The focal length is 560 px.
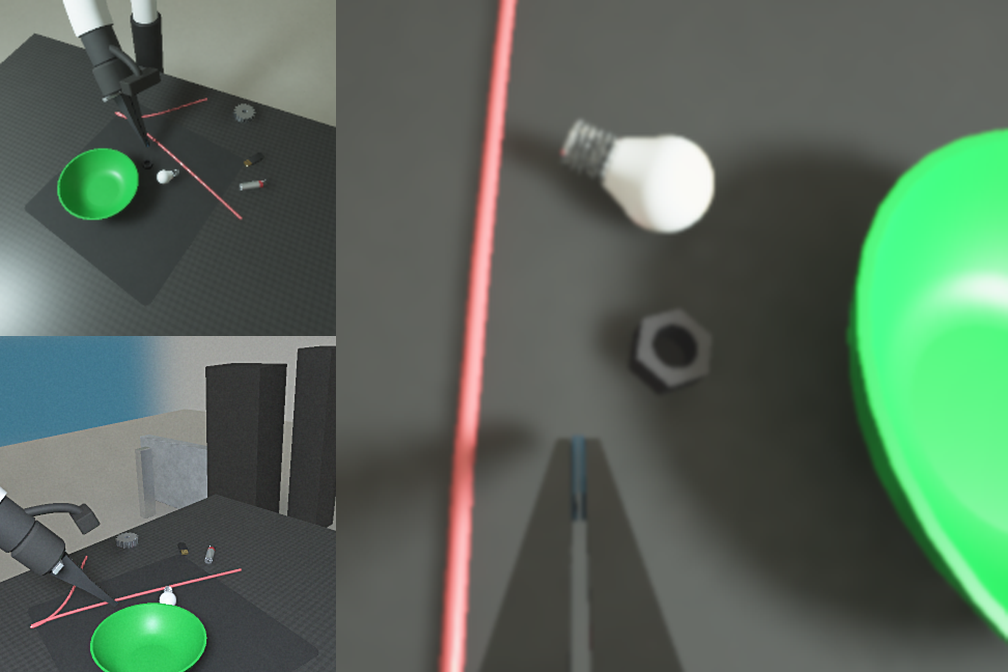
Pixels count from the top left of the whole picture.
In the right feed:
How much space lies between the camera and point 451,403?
0.443ft

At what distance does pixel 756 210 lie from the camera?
7.41 inches

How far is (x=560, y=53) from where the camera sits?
188 millimetres

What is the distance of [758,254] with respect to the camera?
0.18m

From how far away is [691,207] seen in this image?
0.16 meters

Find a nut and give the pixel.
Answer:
[682, 338]

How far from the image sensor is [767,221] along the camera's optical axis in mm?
188

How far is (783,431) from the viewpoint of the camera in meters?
0.16

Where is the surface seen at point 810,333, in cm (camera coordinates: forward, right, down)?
(17.7, 4.0, -0.1)

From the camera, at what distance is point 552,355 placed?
148 millimetres

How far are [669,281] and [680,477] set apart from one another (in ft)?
0.19

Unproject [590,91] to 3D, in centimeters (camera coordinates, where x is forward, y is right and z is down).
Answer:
(18.5, -2.8, -8.3)

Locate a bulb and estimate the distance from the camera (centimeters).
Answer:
(645, 175), 15.2 centimeters
